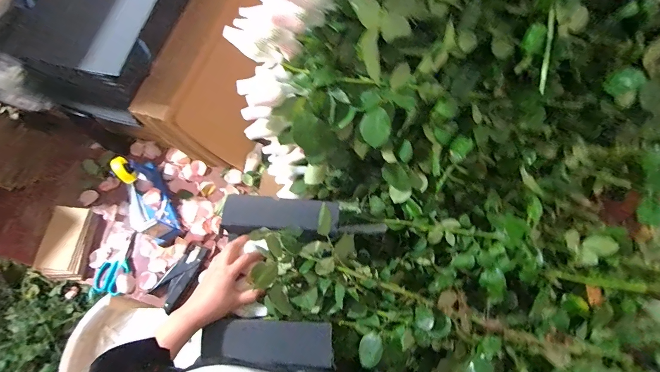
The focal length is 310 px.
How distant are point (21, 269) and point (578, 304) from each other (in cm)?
209.1

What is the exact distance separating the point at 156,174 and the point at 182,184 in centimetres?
6.4

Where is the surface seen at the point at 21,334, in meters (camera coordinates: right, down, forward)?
(-1.272, 0.612, 1.298)

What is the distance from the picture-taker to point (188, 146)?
731mm

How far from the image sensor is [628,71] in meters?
0.45

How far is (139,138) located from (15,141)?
248 millimetres

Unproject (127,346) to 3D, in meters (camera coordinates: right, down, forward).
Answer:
(-0.196, 0.156, 0.305)

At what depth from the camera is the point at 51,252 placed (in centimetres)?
69.9

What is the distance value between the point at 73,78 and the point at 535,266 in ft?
3.43

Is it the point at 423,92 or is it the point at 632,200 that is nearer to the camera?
the point at 423,92

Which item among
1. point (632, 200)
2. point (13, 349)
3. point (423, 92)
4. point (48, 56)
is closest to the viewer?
point (423, 92)

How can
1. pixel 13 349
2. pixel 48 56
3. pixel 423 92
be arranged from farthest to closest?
pixel 13 349 → pixel 48 56 → pixel 423 92

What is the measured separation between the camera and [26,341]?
1.27 metres

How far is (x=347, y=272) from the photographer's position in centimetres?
55.8

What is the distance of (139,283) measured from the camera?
702 mm

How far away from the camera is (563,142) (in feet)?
1.90

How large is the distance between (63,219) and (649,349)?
1218 mm

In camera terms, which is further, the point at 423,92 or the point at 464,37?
the point at 423,92

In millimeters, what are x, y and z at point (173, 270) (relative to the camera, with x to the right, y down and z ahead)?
(-346, 186, 695)

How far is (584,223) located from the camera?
0.71 m

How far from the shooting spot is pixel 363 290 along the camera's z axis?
1.801 feet

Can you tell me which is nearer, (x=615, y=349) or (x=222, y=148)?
(x=615, y=349)

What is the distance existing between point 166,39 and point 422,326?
76.1 cm
